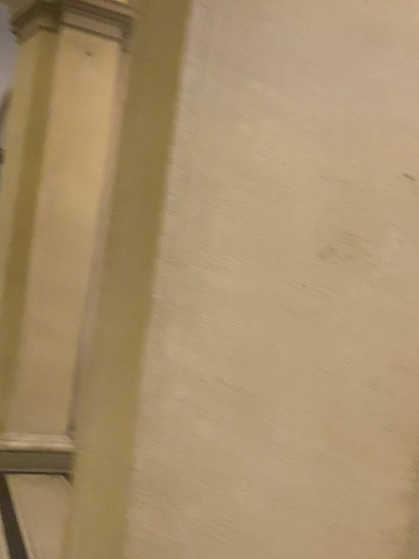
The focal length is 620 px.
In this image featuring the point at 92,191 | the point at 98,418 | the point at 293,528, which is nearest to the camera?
the point at 293,528

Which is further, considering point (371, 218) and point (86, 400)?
point (86, 400)

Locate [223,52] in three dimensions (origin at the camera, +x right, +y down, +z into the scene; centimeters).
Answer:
(3, -44, 121)

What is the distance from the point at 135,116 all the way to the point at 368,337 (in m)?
0.73

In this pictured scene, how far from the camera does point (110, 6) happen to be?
1.47 meters

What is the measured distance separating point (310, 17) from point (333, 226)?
402 mm

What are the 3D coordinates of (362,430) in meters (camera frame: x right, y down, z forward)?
(0.28, 0.28, 1.14)

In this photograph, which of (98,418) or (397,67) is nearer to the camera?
(397,67)

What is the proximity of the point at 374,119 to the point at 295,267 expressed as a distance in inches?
12.2

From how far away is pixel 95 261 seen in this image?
1.45 meters

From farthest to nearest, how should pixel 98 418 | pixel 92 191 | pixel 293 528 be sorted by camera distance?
pixel 92 191, pixel 98 418, pixel 293 528

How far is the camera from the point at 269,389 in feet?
3.82

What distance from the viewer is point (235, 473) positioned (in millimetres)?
1162

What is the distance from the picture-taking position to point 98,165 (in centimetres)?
160

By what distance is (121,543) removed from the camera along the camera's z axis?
118 cm

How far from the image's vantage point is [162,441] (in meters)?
1.18

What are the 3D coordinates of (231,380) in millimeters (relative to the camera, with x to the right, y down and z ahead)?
(43, 192, 1172)

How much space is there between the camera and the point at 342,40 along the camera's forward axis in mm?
1190

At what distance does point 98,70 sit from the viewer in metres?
1.51

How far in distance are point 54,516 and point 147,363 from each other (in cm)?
345

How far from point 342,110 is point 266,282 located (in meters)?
0.35

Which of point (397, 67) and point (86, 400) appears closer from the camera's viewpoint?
point (397, 67)

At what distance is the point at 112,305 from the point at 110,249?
13 centimetres
